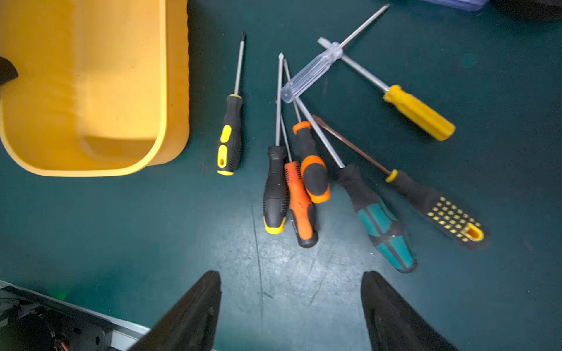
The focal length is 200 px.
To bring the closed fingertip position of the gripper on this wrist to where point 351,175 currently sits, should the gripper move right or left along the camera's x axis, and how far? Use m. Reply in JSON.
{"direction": "right", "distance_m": 0.064}

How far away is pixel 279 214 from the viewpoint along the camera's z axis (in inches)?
8.11

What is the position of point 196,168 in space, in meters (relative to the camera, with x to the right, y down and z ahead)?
(-0.107, -0.006, 0.247)

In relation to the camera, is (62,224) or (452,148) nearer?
(452,148)

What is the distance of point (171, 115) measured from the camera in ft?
0.60

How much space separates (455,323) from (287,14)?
0.36 metres

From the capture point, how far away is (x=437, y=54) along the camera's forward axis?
204 mm

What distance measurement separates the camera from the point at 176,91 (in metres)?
0.20

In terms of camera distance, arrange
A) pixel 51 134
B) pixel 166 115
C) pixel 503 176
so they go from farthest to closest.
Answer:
pixel 51 134, pixel 503 176, pixel 166 115

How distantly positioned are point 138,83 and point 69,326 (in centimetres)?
31.9

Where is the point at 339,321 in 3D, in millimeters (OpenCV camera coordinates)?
(62, 151, 215)

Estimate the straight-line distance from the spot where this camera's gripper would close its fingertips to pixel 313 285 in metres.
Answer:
0.15

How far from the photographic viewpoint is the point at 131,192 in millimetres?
262

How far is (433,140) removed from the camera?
20.3 cm

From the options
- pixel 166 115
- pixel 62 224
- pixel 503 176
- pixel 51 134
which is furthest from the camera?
pixel 62 224

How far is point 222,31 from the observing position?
0.24m

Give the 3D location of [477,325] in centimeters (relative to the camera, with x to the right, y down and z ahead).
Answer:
(19.2, 14.1, 19.3)

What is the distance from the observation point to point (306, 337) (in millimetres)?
221

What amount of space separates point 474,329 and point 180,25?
16.41 inches

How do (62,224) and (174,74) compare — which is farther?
(62,224)

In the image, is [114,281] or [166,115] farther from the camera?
[114,281]

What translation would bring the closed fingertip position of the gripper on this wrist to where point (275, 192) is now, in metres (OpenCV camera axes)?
(-0.012, -0.032, 0.112)

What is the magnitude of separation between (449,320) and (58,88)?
0.53m

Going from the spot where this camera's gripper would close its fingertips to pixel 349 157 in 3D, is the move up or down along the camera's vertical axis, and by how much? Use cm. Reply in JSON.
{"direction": "up", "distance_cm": 6.7}

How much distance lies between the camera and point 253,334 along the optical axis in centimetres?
23.1

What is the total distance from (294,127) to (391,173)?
108 millimetres

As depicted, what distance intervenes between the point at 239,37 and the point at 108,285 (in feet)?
1.15
